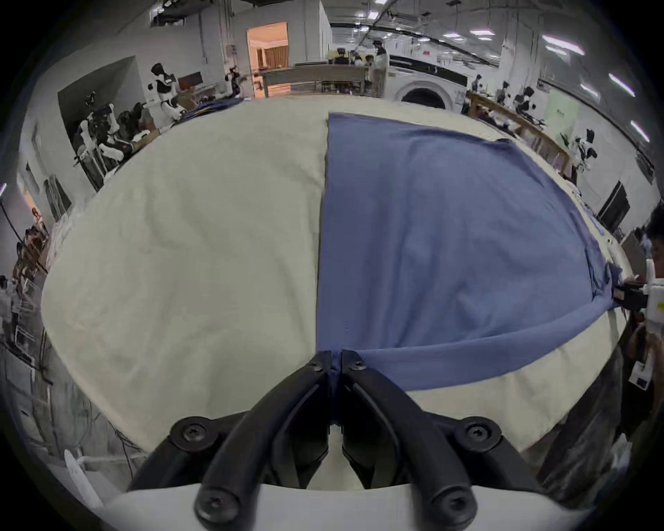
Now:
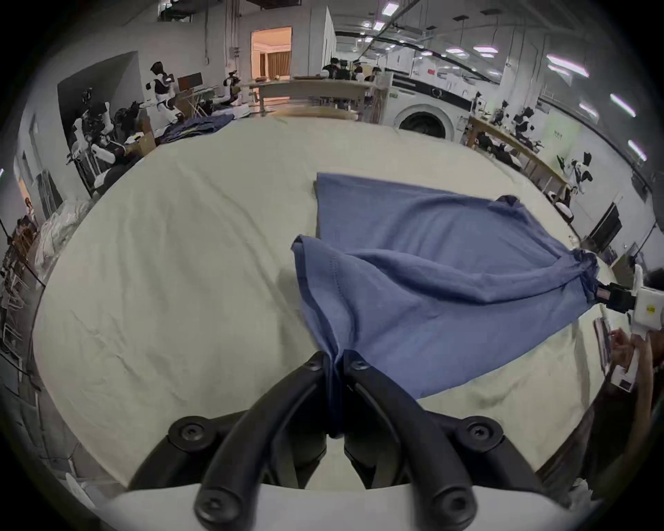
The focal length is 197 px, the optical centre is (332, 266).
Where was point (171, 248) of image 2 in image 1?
[198, 169]
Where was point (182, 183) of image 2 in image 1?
[204, 137]
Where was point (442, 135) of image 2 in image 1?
[442, 107]
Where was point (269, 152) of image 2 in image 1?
[283, 112]
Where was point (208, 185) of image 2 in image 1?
[230, 133]
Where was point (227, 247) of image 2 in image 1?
[252, 158]
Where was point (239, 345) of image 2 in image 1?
[262, 208]
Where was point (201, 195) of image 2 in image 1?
[225, 139]
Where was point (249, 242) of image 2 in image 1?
[273, 153]
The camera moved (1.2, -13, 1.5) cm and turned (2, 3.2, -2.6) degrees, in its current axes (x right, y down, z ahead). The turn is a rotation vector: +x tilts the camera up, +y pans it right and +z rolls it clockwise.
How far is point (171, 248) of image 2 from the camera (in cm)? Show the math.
Match in image 1: (198, 169)
Lens distortion: too large to triangulate
Depth ≈ 21.9 cm
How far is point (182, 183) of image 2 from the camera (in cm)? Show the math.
Match in image 1: (204, 137)
Lens distortion: too large to triangulate
Depth ≈ 31.3 cm
